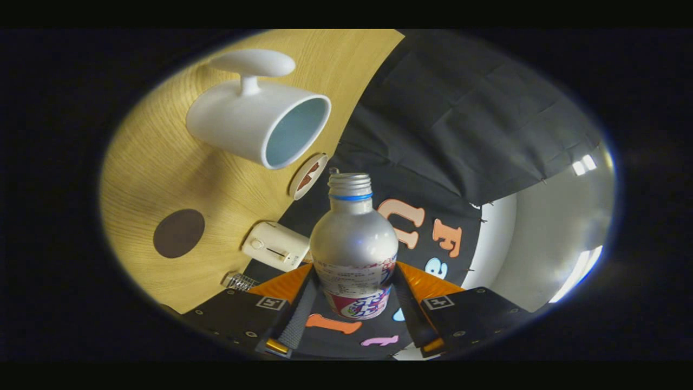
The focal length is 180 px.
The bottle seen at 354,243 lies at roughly 10.2cm from the camera.
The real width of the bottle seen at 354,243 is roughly 6.0cm.
